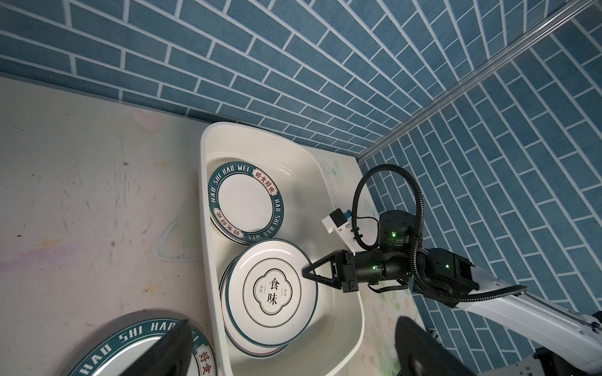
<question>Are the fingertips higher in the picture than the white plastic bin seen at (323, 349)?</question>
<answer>Yes</answer>
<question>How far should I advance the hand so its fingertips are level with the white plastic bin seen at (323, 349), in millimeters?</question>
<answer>Approx. 203 millimeters</answer>
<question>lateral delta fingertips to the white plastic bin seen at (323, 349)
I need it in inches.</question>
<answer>Right by 2.6 inches</answer>
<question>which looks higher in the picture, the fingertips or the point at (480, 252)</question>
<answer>The point at (480, 252)</answer>
